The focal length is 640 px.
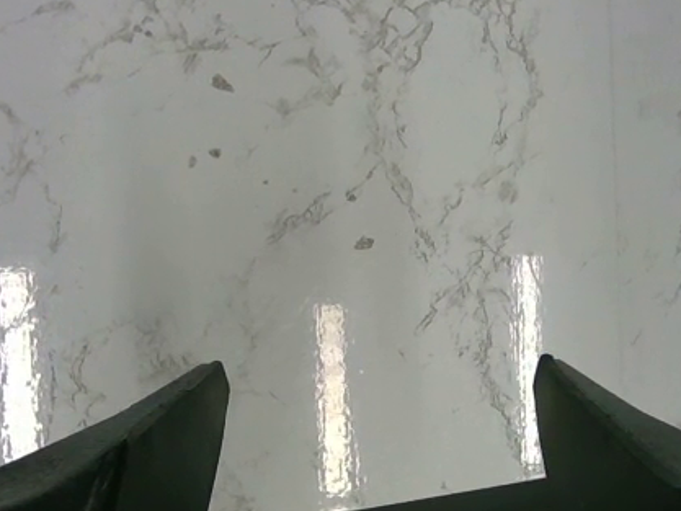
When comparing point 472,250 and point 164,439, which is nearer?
point 164,439

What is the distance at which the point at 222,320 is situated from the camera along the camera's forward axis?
311 mm

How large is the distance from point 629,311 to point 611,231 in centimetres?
5.2

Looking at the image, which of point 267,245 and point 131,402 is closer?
point 131,402

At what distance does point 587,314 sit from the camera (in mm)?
377

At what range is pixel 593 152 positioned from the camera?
0.38 meters

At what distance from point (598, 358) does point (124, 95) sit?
0.981 ft

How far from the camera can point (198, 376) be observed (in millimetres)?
134

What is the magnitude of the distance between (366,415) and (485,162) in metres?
0.15

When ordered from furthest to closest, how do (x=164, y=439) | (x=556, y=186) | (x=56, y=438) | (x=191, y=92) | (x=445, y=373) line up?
(x=556, y=186) → (x=445, y=373) → (x=191, y=92) → (x=56, y=438) → (x=164, y=439)

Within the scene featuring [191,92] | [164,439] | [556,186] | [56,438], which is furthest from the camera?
[556,186]

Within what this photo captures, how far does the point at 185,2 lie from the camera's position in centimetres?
31.4

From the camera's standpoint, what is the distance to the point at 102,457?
0.294ft

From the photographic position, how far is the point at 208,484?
0.13m

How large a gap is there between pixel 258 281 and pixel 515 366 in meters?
0.15

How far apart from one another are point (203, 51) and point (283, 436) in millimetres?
191

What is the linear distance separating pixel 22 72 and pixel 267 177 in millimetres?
114

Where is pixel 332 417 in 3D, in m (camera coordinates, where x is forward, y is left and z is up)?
(0.325, 0.004, -0.083)

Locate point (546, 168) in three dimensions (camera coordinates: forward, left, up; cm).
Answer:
(37.3, -12.1, 5.1)

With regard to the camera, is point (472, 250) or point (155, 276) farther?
point (472, 250)

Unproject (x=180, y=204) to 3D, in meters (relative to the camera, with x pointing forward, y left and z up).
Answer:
(0.308, 0.075, 0.023)

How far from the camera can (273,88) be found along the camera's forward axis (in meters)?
0.33

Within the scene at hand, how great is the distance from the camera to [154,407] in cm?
11.2
